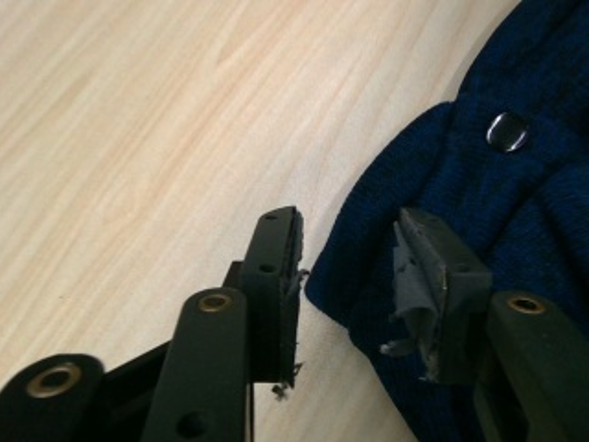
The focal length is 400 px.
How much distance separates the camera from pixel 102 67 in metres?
0.200

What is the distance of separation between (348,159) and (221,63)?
3.05 inches

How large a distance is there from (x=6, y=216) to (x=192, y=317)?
6.59 inches

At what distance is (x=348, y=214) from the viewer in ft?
0.454

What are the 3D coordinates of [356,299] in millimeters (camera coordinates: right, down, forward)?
(21, 26, 132)

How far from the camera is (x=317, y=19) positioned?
0.591 feet

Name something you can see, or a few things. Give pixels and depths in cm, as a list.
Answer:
- navy-blue knitted garment (571, 210): 12.0 cm
- table (111, 139): 18.7 cm
- glossy dark button (507, 129): 13.2 cm

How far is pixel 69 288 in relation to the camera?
171 millimetres

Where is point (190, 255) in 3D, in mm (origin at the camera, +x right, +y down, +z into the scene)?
(-42, 14, 163)

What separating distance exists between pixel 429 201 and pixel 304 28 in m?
0.102

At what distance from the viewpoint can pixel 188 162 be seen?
0.573 feet

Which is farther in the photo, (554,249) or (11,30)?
(11,30)

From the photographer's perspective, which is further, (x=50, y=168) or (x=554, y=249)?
(x=50, y=168)

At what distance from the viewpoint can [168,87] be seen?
0.188 metres

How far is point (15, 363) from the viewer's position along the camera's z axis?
0.167 m

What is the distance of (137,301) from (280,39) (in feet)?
0.423

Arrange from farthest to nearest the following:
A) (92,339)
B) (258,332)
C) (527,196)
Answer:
(92,339), (527,196), (258,332)

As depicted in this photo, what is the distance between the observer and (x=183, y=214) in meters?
0.169
